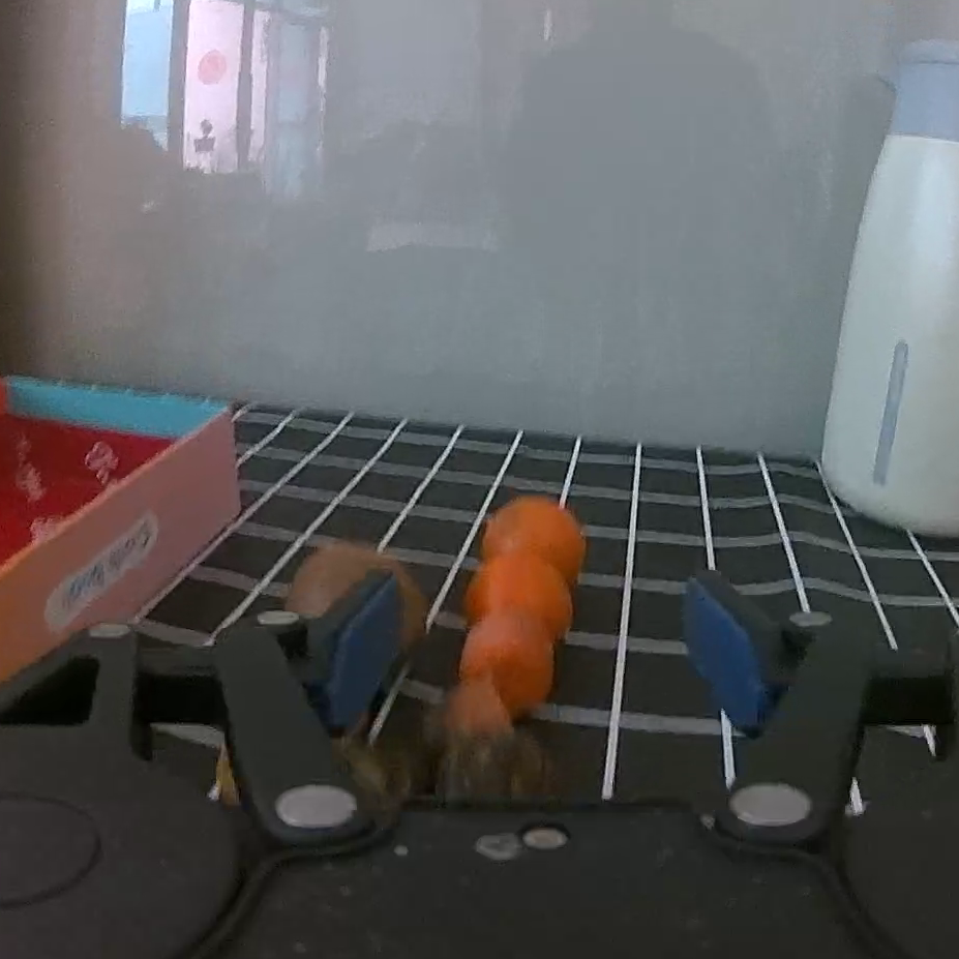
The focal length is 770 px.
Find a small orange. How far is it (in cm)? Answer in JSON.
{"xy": [538, 525], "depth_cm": 31.0}
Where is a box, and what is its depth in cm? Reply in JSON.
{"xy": [21, 515], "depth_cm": 34.0}
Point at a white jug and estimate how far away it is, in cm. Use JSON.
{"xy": [957, 263], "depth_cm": 35.1}
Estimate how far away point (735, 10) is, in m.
0.449
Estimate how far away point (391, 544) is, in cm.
36.4
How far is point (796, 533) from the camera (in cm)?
38.8
